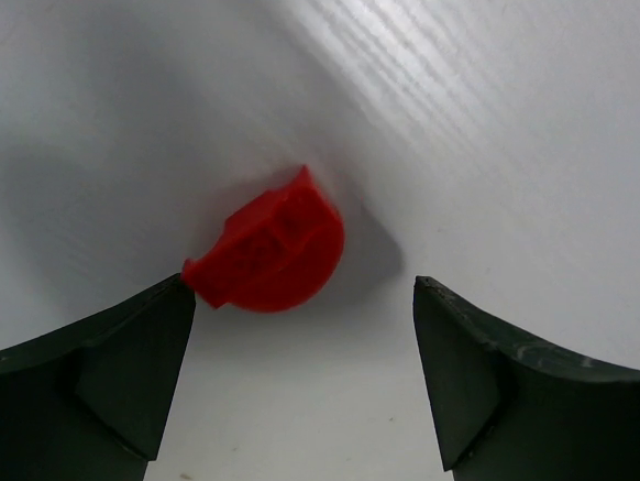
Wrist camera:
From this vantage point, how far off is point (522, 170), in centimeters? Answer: Approximately 14.9 centimeters.
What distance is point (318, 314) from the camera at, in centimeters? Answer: Approximately 16.7 centimeters.
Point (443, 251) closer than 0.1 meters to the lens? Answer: No.
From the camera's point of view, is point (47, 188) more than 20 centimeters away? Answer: No.
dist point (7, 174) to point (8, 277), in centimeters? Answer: Approximately 3.8 centimeters.
